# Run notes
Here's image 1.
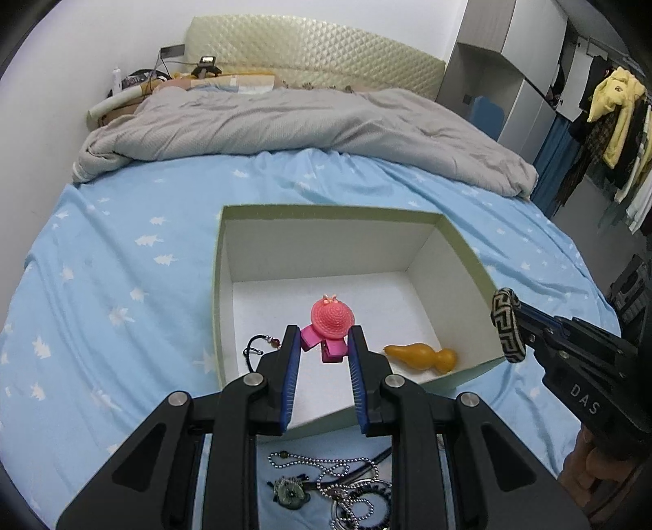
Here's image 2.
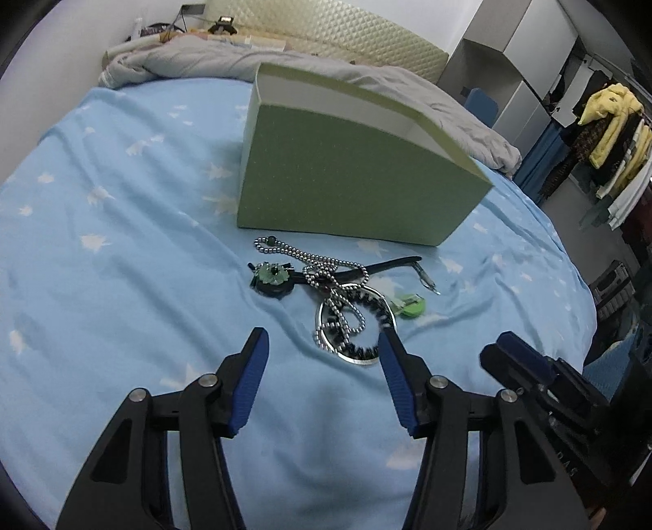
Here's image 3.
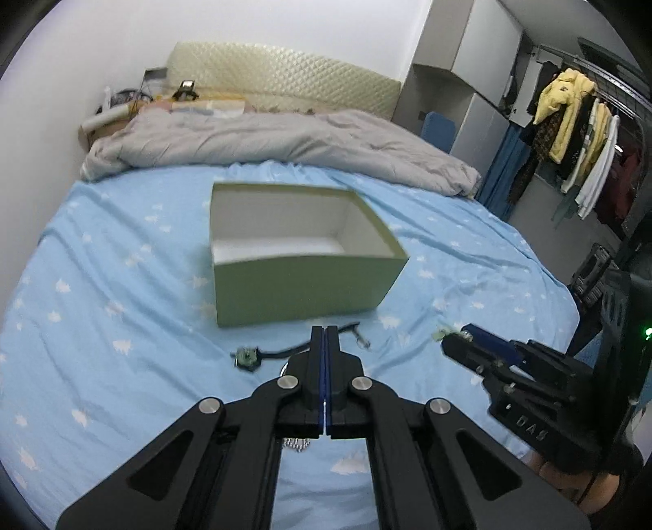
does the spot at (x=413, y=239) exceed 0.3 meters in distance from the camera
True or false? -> True
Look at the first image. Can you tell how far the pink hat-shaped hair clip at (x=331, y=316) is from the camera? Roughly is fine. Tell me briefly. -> 0.12 meters, roughly.
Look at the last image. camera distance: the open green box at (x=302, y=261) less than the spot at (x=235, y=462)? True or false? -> False
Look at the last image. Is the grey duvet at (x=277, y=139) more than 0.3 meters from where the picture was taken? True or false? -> True
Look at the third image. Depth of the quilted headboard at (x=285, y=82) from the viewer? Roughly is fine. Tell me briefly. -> About 1.34 meters.
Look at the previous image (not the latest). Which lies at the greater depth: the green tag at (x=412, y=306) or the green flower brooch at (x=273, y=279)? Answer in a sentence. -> The more distant is the green tag.
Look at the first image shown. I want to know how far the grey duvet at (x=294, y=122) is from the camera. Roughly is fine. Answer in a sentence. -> I'd estimate 0.50 meters.
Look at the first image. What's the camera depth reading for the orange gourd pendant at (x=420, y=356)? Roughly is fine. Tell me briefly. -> Looks like 0.24 meters.
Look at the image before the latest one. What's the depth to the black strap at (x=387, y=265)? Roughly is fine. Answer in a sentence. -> It's about 0.23 meters away.
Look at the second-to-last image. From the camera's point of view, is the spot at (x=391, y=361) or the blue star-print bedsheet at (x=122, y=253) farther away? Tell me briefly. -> Farther: the blue star-print bedsheet at (x=122, y=253)
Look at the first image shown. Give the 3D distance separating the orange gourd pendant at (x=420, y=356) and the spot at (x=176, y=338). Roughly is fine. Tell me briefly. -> Looks like 0.25 meters.
